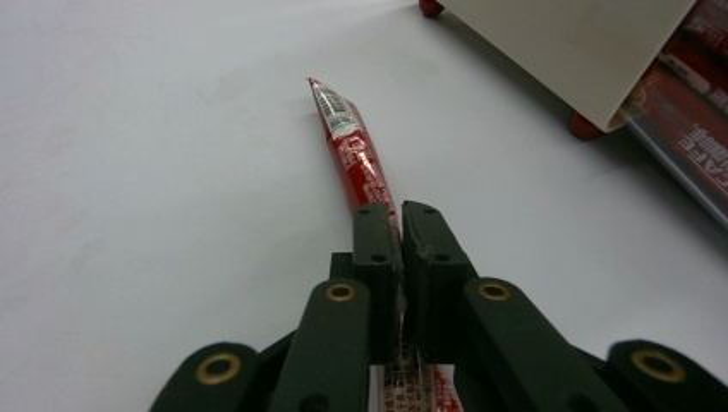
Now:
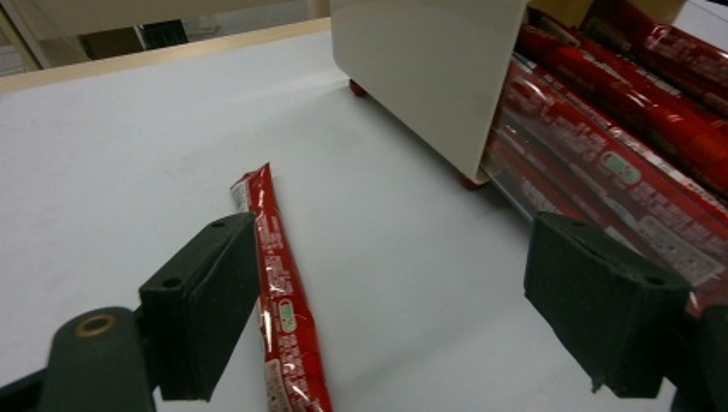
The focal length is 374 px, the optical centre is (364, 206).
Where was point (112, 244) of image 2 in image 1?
[138, 180]
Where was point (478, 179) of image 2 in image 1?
[609, 125]
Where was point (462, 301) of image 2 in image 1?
[588, 281]
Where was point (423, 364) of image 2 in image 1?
hidden
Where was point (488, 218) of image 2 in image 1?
[608, 177]
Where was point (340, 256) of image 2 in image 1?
hidden
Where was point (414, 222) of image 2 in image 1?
[515, 175]
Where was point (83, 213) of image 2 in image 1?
[101, 139]
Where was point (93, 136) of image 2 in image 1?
[109, 47]
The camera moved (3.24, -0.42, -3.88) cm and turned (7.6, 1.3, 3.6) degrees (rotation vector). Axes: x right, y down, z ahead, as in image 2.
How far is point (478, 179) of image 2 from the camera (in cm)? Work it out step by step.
Same point in image 1: (609, 125)
Lens distortion: small
With the camera's turn undone = (609, 125) rotated by (-7.6, -1.3, -3.6) degrees = (588, 162)
Parallax in x = 588 - 478 = 110 px
Pixels from centre = 588 - 364 = 224 px
Depth = (focal length * move right - pixels from centre * move ahead) / parallax = (374 * 3.24 - 224 * (-3.88)) / 110 = (1211.76 - (-869.12)) / 110 = 2080.88 / 110 = 18.9 cm
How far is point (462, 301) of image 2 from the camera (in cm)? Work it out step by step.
Same point in image 1: (588, 281)
Lens distortion: small
With the camera's turn undone = (588, 281) rotated by (-7.6, -1.3, -3.6) degrees = (590, 318)
Parallax in x = 590 - 462 = 128 px
Pixels from centre = 590 - 364 = 226 px
Depth = (focal length * move right - pixels from centre * move ahead) / parallax = (374 * 3.24 - 226 * (-3.88)) / 128 = (1211.76 - (-876.88)) / 128 = 2088.64 / 128 = 16.3 cm
